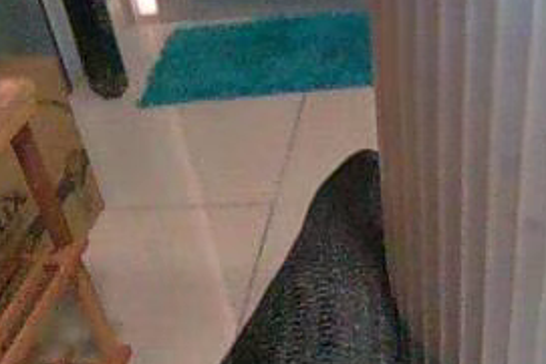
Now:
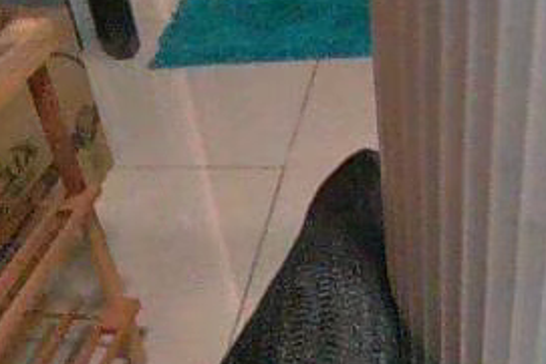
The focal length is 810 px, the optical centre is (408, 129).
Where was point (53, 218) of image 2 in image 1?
[41, 271]
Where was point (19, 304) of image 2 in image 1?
[8, 362]
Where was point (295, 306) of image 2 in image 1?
on the gripper
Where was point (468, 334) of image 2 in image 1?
on the gripper
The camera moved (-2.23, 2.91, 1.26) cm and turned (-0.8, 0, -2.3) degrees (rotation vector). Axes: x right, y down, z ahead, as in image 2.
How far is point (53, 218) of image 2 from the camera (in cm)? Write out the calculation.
Match in image 1: (41, 271)
Lens distortion: small
With the camera's turn undone = (41, 271) rotated by (0.8, 0, 2.3) degrees = (37, 245)
Parallax in y = 245 - 218 = 27 px
Pixels from centre = 245 - 129 = 116 px
Depth = (focal length * move down - pixels from centre * move ahead) / parallax = (810 * 2.91 - 116 * 1.26) / 27 = (2357.1 - 146.16) / 27 = 2210.94 / 27 = 81.9 cm
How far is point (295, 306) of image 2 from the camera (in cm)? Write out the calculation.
Match in image 1: it moves with the camera, so can't triangulate
Estimated depth ~ 6.7 cm
